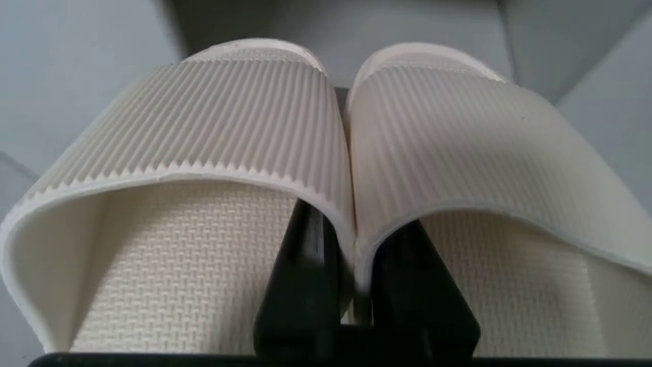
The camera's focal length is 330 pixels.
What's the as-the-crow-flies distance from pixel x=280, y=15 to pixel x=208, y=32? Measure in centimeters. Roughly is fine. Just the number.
7
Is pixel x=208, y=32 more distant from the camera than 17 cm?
yep
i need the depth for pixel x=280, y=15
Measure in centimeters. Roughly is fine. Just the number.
32
